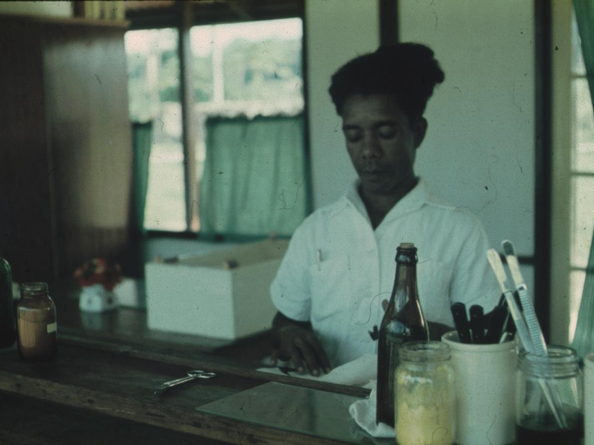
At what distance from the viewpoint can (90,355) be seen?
1.63m

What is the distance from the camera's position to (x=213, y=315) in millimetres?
2325

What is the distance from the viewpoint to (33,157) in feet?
14.3

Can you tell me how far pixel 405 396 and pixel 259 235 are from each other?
3197 millimetres

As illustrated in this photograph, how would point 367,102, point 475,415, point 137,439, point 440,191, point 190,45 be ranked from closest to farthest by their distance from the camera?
point 475,415 → point 137,439 → point 367,102 → point 440,191 → point 190,45

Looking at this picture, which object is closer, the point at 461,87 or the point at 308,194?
the point at 461,87

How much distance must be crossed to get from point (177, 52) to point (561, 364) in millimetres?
3795

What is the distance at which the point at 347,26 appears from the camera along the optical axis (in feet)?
8.55

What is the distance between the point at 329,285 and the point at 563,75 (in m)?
1.07

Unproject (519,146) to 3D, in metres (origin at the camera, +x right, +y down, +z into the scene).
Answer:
(0.57, -0.19, 1.90)

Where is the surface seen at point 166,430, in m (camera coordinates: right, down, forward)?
(-0.26, 0.42, 1.50)

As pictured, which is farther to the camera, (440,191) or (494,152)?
(440,191)

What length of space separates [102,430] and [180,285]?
863mm

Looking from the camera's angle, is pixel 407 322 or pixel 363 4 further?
pixel 363 4

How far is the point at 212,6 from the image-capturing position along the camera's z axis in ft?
13.6

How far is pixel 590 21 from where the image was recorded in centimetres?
212

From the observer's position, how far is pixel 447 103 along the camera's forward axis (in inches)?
80.2

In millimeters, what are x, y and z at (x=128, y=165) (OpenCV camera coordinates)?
(-1100, -370, 4915)

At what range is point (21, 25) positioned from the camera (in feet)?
13.8

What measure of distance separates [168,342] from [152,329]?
173 mm

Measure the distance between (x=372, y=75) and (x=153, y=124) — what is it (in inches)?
129

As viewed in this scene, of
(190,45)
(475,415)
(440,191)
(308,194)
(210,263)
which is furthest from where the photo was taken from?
(190,45)

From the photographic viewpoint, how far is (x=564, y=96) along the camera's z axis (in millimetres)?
2250
